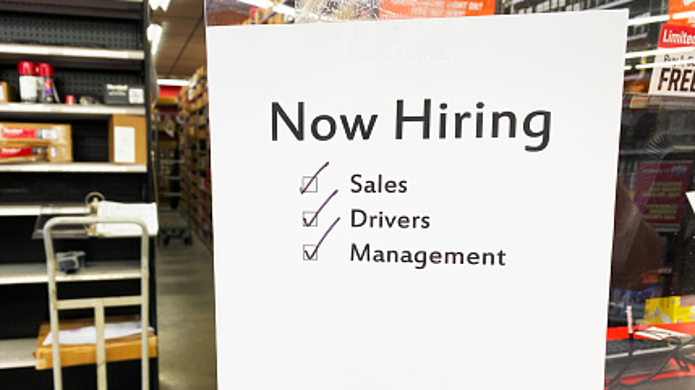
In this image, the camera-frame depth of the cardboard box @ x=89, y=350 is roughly 3.25 metres.
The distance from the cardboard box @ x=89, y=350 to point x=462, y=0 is 2.35 metres.
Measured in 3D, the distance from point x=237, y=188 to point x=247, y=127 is 0.10 metres.
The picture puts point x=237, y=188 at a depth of 1.30 metres.
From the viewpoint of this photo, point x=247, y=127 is 1.29 metres away.
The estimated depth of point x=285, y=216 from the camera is 1.30 metres.
